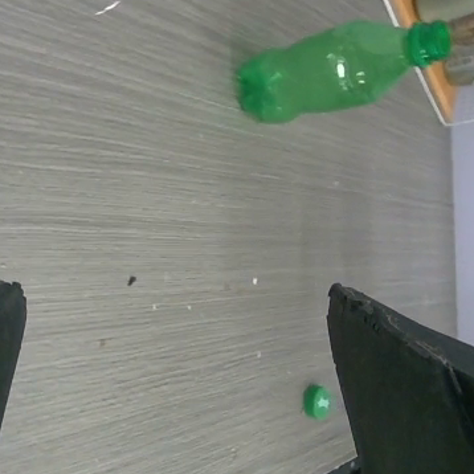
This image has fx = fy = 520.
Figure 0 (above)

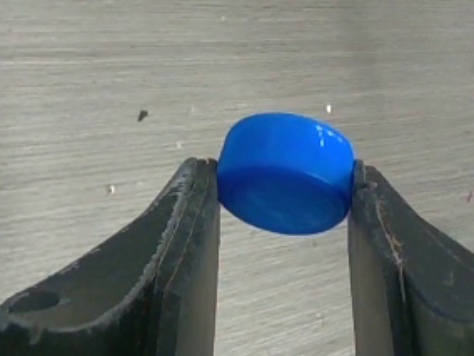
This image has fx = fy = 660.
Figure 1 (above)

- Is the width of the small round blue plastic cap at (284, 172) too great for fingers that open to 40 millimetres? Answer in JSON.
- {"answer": false}
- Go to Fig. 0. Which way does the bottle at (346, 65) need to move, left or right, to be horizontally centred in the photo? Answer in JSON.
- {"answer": "left"}
